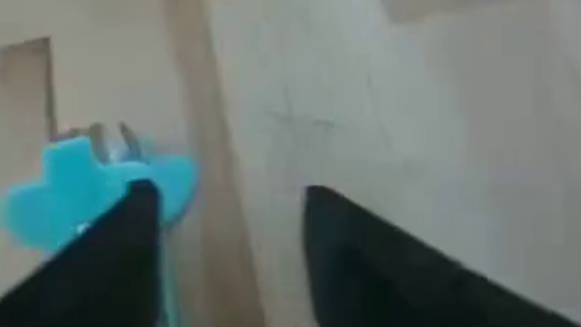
The range from the camera to the point at (249, 186) is 6.0 inches.
From where the picture was taken, the point at (351, 192) is about 5.9 inches away.
The range from the camera to the light-blue stapler remover seen at (80, 196) is 5.1 inches.
